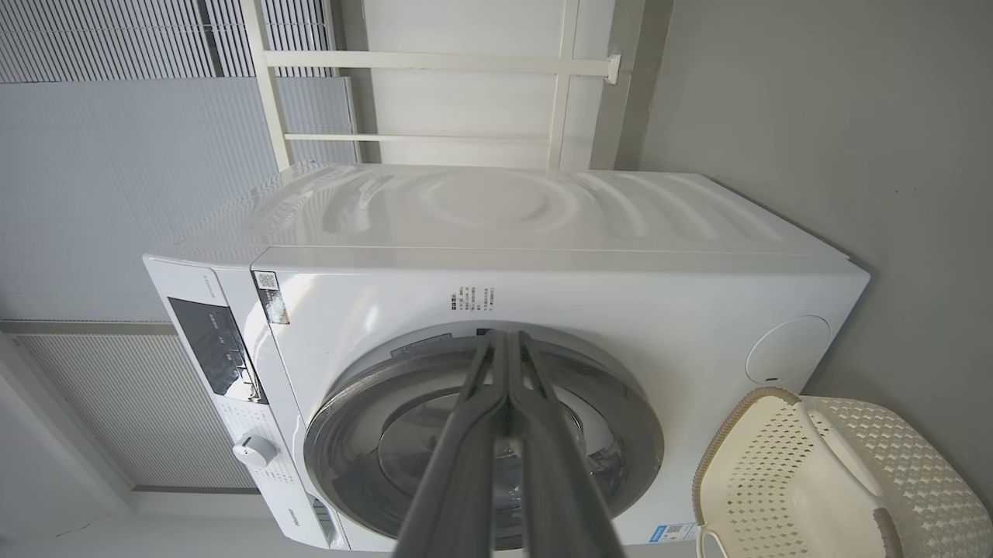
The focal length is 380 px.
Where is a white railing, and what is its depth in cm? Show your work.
Location: (563, 67)
Edges: (258, 84), (569, 84)
Span in pixels = 569 - 258 = 311 px
Physical span ≈ 79.0 cm
Depth = focal length · physical span / span in pixels = 380 · 79.0 / 311 = 96.5 cm
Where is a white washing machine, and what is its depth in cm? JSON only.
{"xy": [336, 285], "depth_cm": 38.4}
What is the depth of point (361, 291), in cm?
38.9
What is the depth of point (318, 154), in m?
1.115
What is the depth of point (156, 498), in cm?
184.6
